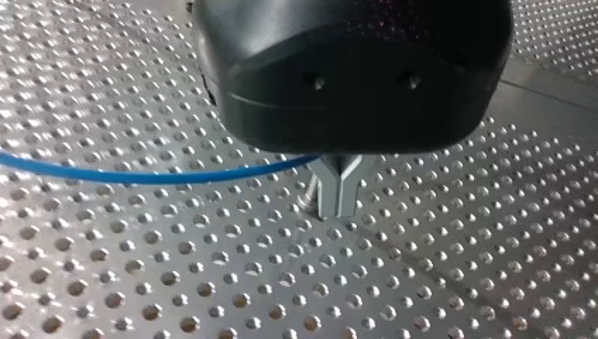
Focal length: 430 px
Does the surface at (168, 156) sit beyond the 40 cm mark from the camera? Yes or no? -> No
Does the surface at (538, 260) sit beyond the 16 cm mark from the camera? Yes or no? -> Yes
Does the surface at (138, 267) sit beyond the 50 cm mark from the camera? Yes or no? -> No
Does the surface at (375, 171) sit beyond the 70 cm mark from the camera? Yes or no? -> No
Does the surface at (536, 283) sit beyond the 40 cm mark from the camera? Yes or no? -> No
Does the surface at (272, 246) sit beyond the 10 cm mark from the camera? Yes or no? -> Yes
